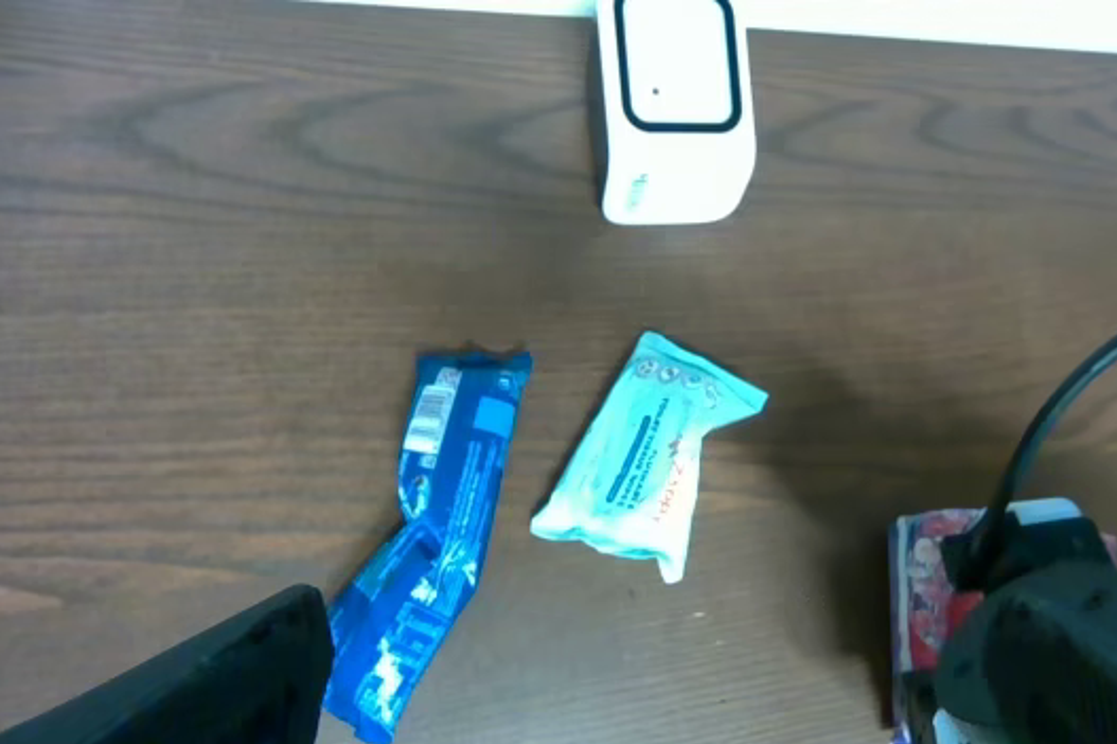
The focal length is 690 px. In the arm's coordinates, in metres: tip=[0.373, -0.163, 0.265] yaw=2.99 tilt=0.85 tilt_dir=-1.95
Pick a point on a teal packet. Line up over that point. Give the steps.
Teal packet: pixel (622, 499)
Going straight down, the gripper lands at: (510, 640)
Gap right in the image: about 0.047 m
Gap up in the image: about 0.068 m
Image right, in the arm's axes = (cos(yaw), sin(yaw)) = (cos(2.99), sin(2.99)) = (-0.989, 0.151)
Image up, in the arm's axes = (-sin(yaw), cos(yaw)) = (-0.151, -0.989)
Move = gap right * image right + gap up * image up = 0.047 * (-0.989, 0.151) + 0.068 * (-0.151, -0.989) = (-0.057, -0.060) m
Goal = tip + move = (0.373, -0.163) + (-0.057, -0.060) = (0.316, -0.223) m
Length of the move = sqrt((-0.057)^2 + (-0.060)^2) = 0.083 m
Lined up before the move (within 0.02 m)? 0.083 >= 0.02, so no
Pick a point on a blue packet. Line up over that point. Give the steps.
Blue packet: pixel (397, 611)
Going straight down, the gripper lands at: (510, 640)
Gap right in the image: about -0.052 m
Gap up in the image: about 0.011 m
Image right, in the arm's axes = (cos(yaw), sin(yaw)) = (cos(2.99), sin(2.99)) = (-0.989, 0.151)
Image up, in the arm's axes = (-sin(yaw), cos(yaw)) = (-0.151, -0.989)
Move = gap right * image right + gap up * image up = -0.052 * (-0.989, 0.151) + 0.011 * (-0.151, -0.989) = (0.050, -0.019) m
Goal = tip + move = (0.373, -0.163) + (0.050, -0.019) = (0.423, -0.182) m
Length of the move = sqrt(0.050^2 + (-0.019)^2) = 0.053 m
Lined up before the move (within 0.02 m)? 0.053 >= 0.02, so no
